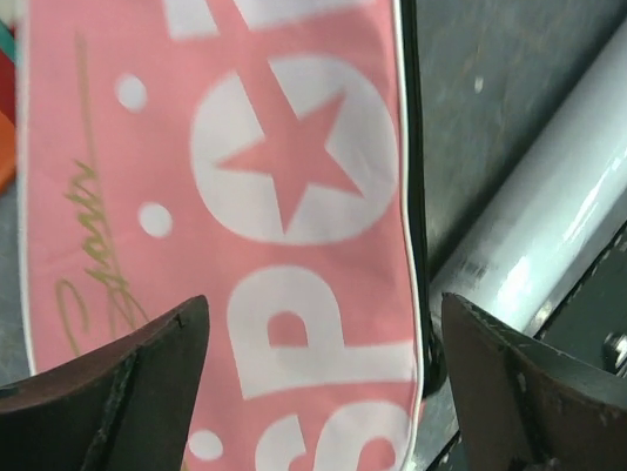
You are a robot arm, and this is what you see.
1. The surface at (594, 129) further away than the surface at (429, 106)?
Nope.
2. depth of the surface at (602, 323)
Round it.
33 centimeters.
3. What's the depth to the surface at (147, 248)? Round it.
29 centimeters.
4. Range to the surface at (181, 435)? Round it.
12 centimeters.
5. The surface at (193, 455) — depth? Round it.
30 centimeters.
